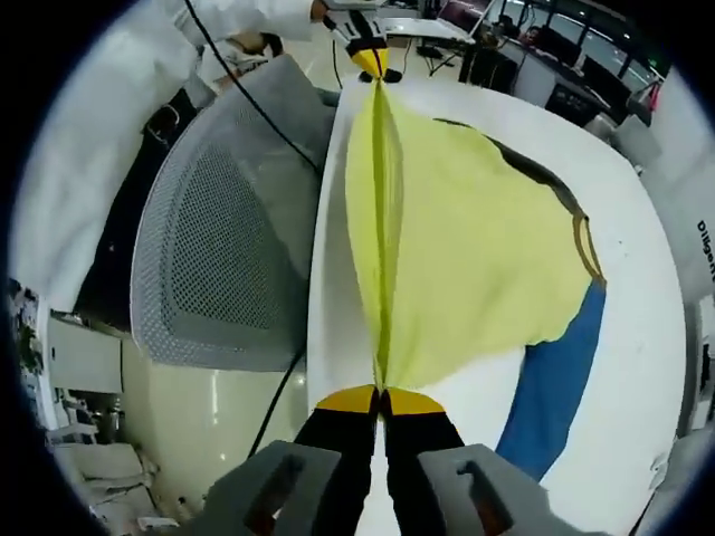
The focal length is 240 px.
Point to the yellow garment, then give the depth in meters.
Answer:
(469, 257), 0.254 meters

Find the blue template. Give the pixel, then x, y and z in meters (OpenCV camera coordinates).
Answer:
(553, 386), at (0.224, 0.132, 0.203)

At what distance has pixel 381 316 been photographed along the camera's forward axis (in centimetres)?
13.7

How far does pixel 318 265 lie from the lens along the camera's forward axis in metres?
0.253

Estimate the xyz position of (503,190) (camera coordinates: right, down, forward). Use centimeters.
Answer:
(19.4, -13.2, 29.1)

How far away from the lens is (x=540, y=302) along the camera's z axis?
236 mm

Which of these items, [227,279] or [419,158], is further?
[419,158]

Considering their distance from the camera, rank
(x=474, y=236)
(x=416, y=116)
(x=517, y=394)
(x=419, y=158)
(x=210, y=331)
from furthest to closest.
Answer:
(x=416, y=116), (x=419, y=158), (x=474, y=236), (x=517, y=394), (x=210, y=331)

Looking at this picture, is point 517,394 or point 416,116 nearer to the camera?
point 517,394

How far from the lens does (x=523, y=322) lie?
0.746 feet

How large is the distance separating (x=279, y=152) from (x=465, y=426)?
390 millimetres

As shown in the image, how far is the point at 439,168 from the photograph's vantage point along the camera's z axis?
0.297 meters

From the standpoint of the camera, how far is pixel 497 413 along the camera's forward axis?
200 millimetres

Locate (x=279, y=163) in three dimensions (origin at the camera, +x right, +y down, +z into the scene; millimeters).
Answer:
(-117, -148, 257)

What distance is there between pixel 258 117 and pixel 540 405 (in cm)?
48.8

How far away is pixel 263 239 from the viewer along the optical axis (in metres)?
0.220

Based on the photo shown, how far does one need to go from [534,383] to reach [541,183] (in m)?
0.322

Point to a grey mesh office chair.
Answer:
[223,225]

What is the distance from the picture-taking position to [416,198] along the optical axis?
274 millimetres

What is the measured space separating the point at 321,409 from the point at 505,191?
0.352 m
